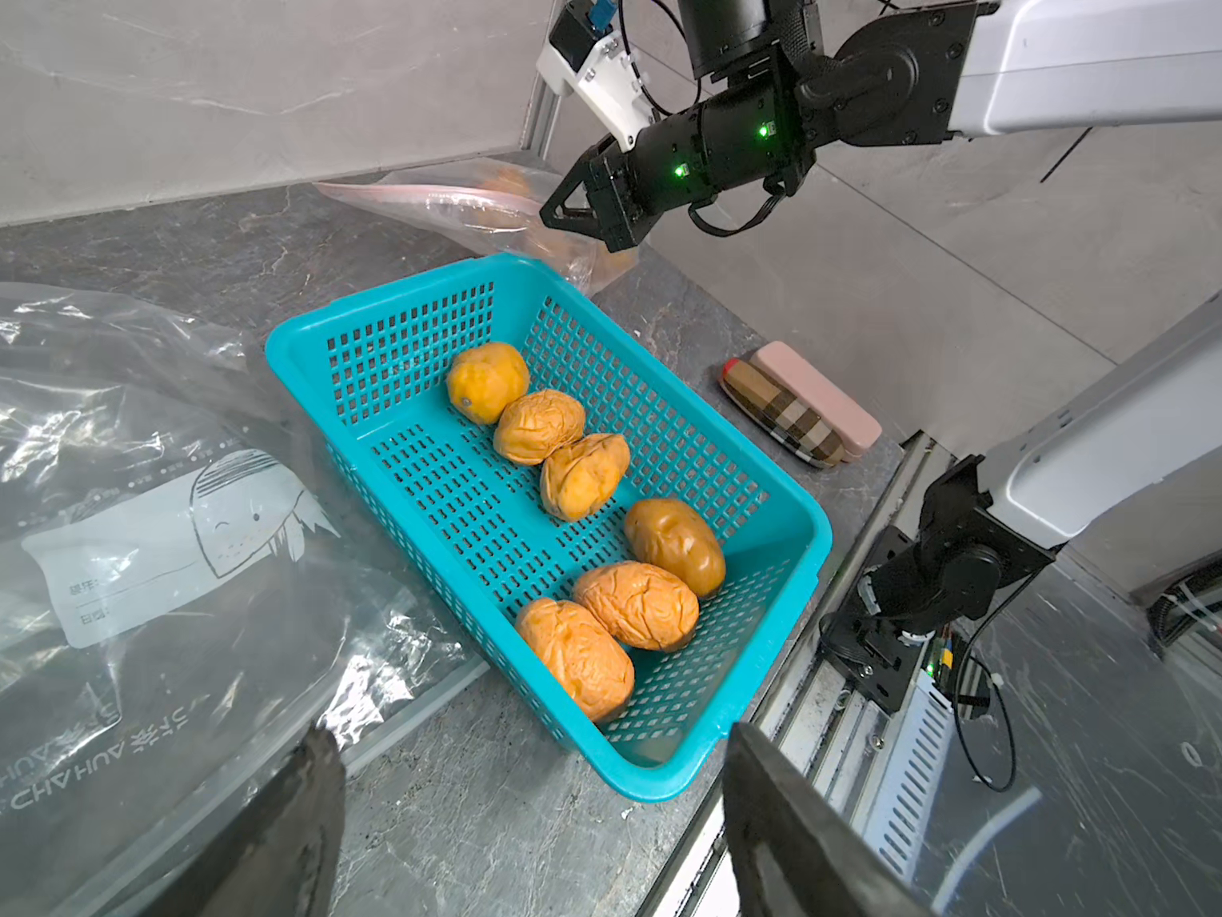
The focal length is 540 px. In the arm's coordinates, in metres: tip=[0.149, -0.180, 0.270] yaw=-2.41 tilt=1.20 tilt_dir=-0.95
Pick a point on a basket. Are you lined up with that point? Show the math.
Basket: at (362, 358)
Spot straight below the gripper: (398, 893)
Gap right in the image ≈ -0.082 m
Gap up in the image ≈ 0.301 m
Image right, in the arm's axes = (cos(yaw), sin(yaw)) = (cos(-2.41), sin(-2.41)) = (-0.744, -0.668)
Image up, in the arm's axes = (-sin(yaw), cos(yaw)) = (0.668, -0.744)
Move = gap right · image right + gap up · image up = -0.082 · (-0.744, -0.668) + 0.301 · (0.668, -0.744) = (0.262, -0.169) m
Goal = tip + move = (0.149, -0.180) + (0.262, -0.169) = (0.411, -0.349) m
Length of the move = √(0.262² + (-0.169)²) = 0.312 m
Lined up (within 0.02 m)? 0.312 ≥ 0.02, so no
